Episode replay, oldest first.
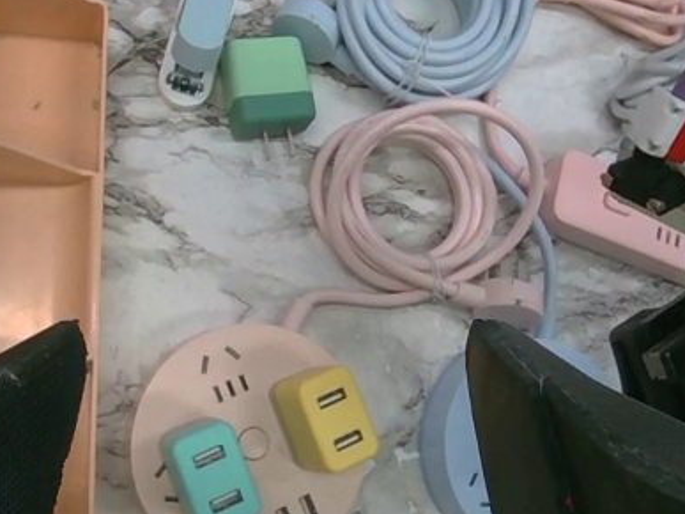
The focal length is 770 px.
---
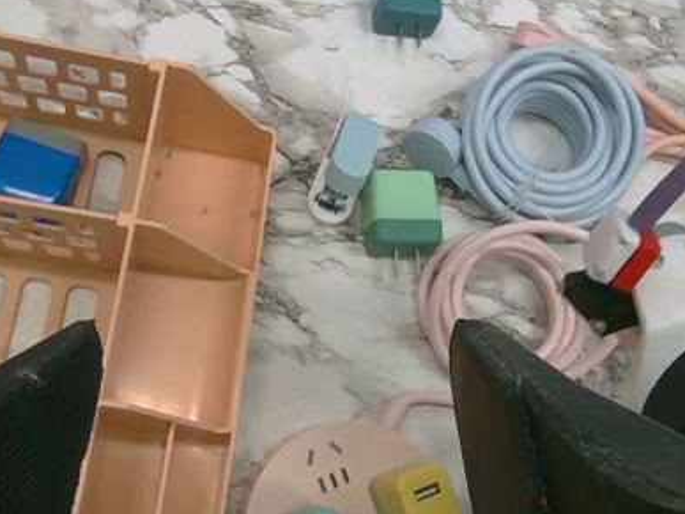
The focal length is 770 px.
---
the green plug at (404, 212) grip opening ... 4.5 cm
